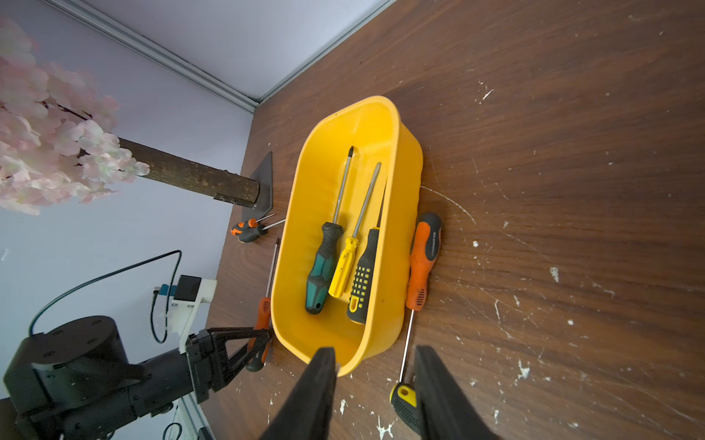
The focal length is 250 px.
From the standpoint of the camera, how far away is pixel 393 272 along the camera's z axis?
217 mm

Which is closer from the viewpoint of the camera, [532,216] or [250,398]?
[532,216]

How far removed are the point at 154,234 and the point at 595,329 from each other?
0.806 m

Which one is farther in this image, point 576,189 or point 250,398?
point 250,398

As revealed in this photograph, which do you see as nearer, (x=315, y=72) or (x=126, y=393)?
(x=126, y=393)

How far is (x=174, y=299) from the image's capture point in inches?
13.15

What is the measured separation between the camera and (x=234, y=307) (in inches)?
21.17

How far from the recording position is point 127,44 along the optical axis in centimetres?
57.2

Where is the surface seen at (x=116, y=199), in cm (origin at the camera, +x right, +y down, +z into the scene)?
(-56.8, -4.7, 56.6)

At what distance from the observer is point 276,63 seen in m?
0.583

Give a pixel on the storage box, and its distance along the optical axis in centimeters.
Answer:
(410,160), 23.9 centimeters

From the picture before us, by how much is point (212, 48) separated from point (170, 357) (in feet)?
1.989

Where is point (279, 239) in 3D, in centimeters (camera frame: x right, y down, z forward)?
(-15.8, 3.2, 46.5)

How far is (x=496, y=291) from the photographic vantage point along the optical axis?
0.198 meters

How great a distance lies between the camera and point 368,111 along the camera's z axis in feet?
0.878

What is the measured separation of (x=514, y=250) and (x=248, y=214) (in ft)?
1.841

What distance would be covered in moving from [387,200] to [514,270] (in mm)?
111

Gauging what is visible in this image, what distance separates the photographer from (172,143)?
0.633 metres
